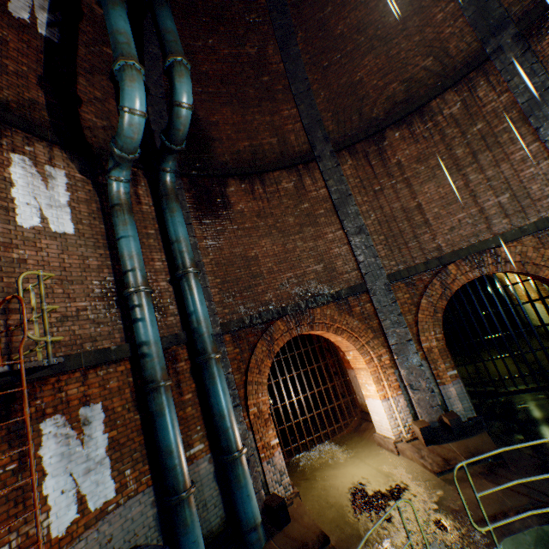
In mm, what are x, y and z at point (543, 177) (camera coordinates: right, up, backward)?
(7022, 2542, -7168)

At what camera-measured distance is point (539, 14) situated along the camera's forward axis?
6867 mm

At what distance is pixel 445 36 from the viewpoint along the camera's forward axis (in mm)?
8375

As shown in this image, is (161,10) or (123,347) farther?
(161,10)

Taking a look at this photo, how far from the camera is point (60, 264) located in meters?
5.35

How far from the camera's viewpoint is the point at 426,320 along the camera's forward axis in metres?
8.25

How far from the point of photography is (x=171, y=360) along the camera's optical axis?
6352mm

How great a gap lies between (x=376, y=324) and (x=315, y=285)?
2.25 m

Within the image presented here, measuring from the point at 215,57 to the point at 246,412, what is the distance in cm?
1130

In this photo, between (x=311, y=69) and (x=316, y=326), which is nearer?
(x=316, y=326)

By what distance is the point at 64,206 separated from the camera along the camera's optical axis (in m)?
5.85

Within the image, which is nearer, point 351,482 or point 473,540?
point 473,540

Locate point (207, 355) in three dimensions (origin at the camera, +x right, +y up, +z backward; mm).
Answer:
(-1549, -1864, -6312)

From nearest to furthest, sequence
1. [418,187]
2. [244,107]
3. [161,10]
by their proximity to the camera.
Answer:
1. [161,10]
2. [418,187]
3. [244,107]

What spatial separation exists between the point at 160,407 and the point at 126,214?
422 centimetres

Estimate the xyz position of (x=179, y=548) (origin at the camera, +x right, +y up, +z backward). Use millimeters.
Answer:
(-1662, -4805, -4812)

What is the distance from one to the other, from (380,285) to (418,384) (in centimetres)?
305

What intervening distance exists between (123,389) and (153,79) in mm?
8767

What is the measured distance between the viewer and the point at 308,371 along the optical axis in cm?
1070

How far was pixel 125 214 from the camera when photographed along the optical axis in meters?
6.26

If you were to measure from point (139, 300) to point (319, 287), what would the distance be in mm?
5271

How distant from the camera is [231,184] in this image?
30.3 ft

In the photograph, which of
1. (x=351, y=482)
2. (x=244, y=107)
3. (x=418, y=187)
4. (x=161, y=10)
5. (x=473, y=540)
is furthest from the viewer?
(x=244, y=107)
